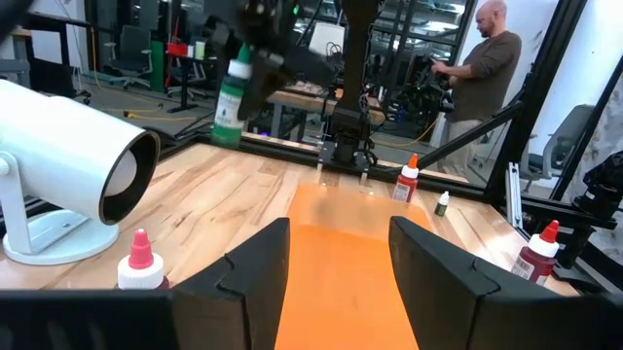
The pink bottle @ (535, 262): how do the jaws need to move on all three axes to get there?
Right by 9.7 inches, down by 6.3 inches and forward by 8.4 inches

Can you see if the green bottle @ (226, 135) is left of the fingertips? Answer yes or no.
Yes

With respect to the gripper, is the pink-topped bottle @ (141, 265) located on the left or on the right?
Left

Would the hand remain short of the pink-topped bottle @ (141, 265) following a 4.4 inches forward move along its axis? Answer yes or no.
No

